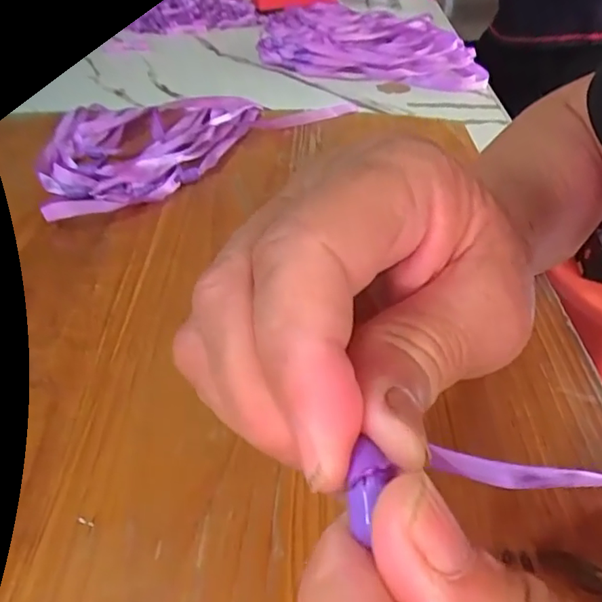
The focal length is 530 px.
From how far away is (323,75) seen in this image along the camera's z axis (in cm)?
68.4

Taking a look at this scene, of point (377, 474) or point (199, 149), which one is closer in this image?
point (377, 474)

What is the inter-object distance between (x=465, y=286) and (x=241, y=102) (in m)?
0.39

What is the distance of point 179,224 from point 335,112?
200 millimetres

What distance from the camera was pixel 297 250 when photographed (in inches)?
3.94

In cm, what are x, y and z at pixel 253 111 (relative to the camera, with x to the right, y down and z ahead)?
(-4.2, -16.5, 46.5)

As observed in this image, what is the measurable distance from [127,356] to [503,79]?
0.98 metres

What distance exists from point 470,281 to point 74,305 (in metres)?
0.22

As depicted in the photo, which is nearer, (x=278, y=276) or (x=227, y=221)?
(x=278, y=276)

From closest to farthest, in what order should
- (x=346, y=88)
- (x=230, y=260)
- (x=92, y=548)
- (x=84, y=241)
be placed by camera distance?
1. (x=230, y=260)
2. (x=92, y=548)
3. (x=84, y=241)
4. (x=346, y=88)

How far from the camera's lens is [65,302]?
0.28 m

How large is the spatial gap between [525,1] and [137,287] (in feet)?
2.88

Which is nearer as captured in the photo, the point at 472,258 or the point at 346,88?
the point at 472,258

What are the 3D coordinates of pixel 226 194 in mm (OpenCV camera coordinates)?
(-51, -72, 362)

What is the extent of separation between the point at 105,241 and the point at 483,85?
0.52 metres

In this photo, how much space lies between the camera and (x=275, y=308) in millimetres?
98

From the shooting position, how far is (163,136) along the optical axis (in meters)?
0.42

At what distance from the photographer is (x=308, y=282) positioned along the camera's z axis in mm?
98

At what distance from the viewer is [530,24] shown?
35.85 inches

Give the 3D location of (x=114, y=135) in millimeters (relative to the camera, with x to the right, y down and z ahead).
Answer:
(-156, -138, 447)

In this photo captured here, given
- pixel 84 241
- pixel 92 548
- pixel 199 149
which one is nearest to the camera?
pixel 92 548

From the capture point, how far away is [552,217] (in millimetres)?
263

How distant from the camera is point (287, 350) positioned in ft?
0.31
